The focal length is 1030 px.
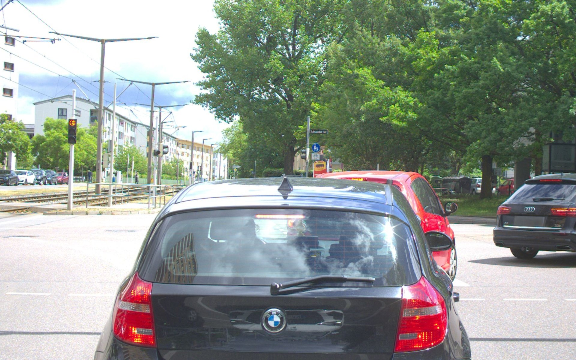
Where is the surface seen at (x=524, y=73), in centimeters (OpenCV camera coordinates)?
(831, -358, 3577)

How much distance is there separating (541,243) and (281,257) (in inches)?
473

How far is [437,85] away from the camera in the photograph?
4609cm

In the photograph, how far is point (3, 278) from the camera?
13.3 metres

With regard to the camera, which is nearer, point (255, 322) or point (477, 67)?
point (255, 322)

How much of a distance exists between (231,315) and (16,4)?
3105cm

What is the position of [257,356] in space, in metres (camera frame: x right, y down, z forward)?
(-0.11, 0.69, 3.93)

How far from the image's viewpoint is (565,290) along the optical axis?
12819 millimetres

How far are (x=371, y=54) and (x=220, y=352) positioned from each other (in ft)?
160

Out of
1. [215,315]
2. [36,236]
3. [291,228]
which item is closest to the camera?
[215,315]

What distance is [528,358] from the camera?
8152 mm

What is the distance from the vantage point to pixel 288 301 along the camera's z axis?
13.8 feet

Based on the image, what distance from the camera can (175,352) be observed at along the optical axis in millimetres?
4107

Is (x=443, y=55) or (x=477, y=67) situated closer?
(x=477, y=67)

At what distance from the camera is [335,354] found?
412 centimetres

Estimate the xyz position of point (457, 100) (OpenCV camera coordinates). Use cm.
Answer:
(714, -311, 4274)

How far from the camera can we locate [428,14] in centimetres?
5409

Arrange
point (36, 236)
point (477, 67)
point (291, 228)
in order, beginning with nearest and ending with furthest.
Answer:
point (291, 228) < point (36, 236) < point (477, 67)

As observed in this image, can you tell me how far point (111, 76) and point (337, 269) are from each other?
59.4 meters

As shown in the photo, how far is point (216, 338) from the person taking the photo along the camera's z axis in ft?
13.6

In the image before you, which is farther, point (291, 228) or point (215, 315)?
point (291, 228)

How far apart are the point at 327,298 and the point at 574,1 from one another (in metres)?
35.4

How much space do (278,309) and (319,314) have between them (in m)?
0.16
